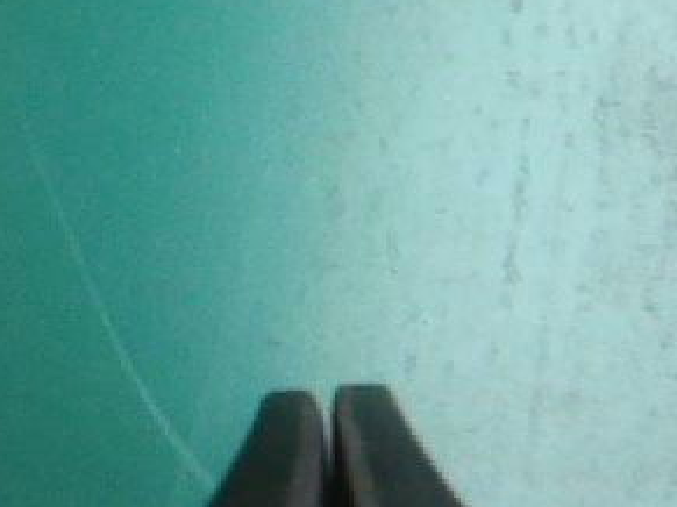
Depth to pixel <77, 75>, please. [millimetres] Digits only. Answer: 300
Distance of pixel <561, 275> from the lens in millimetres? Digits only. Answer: 302
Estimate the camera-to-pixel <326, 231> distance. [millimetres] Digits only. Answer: 299
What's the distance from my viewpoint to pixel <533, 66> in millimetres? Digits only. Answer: 312
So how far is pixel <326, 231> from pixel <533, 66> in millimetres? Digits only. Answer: 73
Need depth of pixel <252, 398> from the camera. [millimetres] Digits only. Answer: 290
